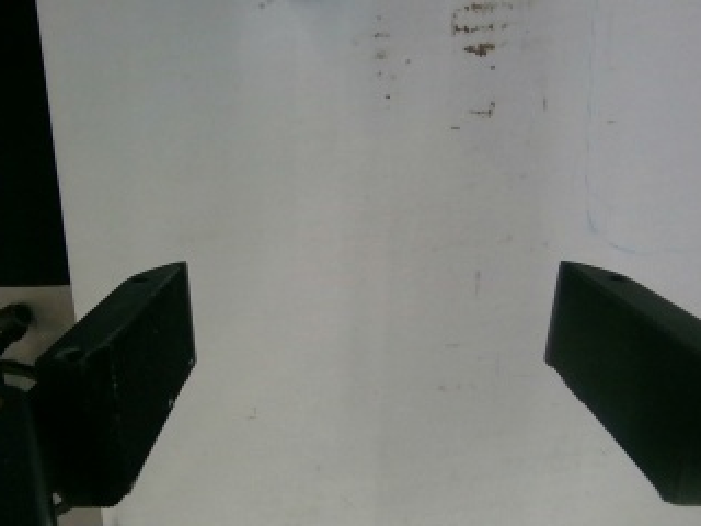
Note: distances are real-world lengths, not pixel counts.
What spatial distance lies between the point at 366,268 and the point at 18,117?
0.29 m

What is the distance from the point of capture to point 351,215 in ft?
0.89

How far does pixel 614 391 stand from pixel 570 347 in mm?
13

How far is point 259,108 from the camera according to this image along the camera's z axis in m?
0.26

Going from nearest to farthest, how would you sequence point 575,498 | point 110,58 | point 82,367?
point 82,367, point 110,58, point 575,498

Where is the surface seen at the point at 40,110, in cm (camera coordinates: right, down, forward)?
(-23.2, -11.4, 34.2)

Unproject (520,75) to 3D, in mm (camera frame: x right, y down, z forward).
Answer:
(93, -103, 266)

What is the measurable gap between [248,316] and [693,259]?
10.41 inches

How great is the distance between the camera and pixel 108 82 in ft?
0.83

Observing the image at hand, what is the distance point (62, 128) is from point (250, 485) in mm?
237

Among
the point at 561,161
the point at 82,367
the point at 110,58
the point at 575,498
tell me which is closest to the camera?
the point at 82,367

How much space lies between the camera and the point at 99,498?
2.67 inches

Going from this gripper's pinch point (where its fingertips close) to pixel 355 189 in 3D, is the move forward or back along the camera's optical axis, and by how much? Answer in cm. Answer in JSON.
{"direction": "forward", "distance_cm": 15.7}

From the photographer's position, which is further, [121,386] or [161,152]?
[161,152]

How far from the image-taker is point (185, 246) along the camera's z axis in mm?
268

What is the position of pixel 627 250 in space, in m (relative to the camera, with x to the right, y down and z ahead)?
(0.162, -0.007, 0.286)

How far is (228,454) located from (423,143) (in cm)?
21.9

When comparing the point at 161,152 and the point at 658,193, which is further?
the point at 658,193

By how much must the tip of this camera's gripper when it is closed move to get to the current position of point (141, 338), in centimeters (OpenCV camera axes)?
(-3.7, 0.6, -3.7)

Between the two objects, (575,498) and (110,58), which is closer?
(110,58)

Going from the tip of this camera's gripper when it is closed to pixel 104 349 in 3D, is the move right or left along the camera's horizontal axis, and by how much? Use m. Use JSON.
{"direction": "left", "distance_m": 0.038}

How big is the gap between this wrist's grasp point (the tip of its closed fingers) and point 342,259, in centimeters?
16.3

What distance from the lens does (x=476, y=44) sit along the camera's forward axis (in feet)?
0.86

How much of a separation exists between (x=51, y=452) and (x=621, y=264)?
30.1cm

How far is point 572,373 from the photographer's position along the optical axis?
0.10m

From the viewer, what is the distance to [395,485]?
299mm

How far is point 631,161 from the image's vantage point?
0.28m
